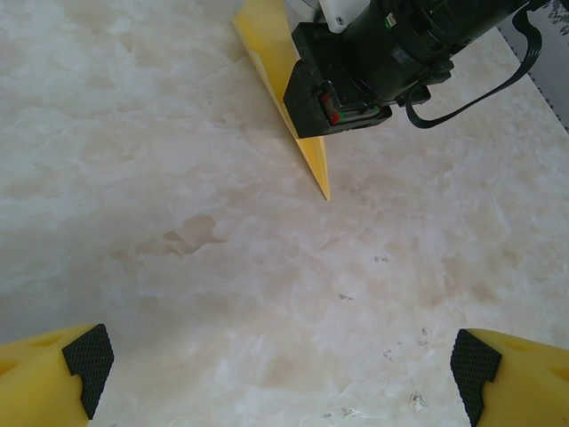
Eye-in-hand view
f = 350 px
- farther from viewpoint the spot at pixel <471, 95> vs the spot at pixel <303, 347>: spot at pixel <471, 95>
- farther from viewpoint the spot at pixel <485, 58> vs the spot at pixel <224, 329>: spot at pixel <485, 58>
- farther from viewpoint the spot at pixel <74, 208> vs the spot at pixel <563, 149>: spot at pixel <563, 149>
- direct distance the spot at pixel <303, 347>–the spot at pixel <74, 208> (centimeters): 18.7
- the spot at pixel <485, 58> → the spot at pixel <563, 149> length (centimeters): 17.6
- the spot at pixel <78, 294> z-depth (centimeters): 21.7
